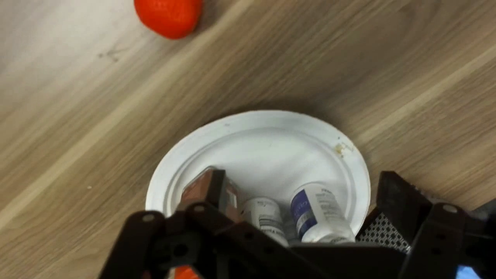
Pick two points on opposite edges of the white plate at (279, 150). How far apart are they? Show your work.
Physical size: about 18.9 cm
Edges: (163, 157), (368, 177)
Size in pixels = sqrt((368 - 163)^2 + (177 - 157)^2) = 206 px
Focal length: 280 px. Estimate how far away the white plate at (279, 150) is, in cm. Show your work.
Distance = focal length * physical size / size in pixels = 280 * 18.9 / 206 = 25.7 cm
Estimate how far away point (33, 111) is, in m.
0.24
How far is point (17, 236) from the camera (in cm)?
29.8
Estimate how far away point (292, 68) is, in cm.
23.7
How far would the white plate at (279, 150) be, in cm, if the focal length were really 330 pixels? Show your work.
Distance = focal length * physical size / size in pixels = 330 * 18.9 / 206 = 30.3 cm
